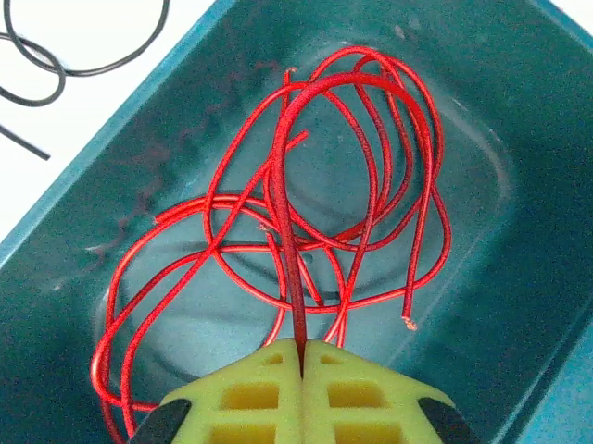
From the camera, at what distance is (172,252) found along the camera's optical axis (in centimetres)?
17.3

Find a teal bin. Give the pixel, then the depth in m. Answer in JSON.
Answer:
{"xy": [519, 92], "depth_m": 0.157}

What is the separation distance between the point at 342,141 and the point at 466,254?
0.084 meters

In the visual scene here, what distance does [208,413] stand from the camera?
2.37 inches

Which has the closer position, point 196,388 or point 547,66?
point 196,388

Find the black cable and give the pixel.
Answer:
(93, 70)

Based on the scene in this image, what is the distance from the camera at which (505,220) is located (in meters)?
0.180

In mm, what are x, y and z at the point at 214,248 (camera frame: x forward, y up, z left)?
(168, -11, 39)

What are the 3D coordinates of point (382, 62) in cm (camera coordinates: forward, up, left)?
(17.3, 7.8, -4.0)

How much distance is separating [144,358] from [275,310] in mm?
65

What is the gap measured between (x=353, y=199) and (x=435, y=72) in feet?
0.243

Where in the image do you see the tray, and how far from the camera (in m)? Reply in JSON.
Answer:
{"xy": [95, 141], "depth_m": 0.114}

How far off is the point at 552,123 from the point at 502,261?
64 millimetres

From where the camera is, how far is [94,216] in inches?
5.25

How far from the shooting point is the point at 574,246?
141 mm

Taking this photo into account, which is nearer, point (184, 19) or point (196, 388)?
point (196, 388)

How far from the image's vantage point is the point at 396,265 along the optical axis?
0.587 feet

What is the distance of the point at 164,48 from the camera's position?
180 millimetres

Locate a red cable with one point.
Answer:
[289, 261]

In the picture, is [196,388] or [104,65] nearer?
[196,388]

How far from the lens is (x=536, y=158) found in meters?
0.169
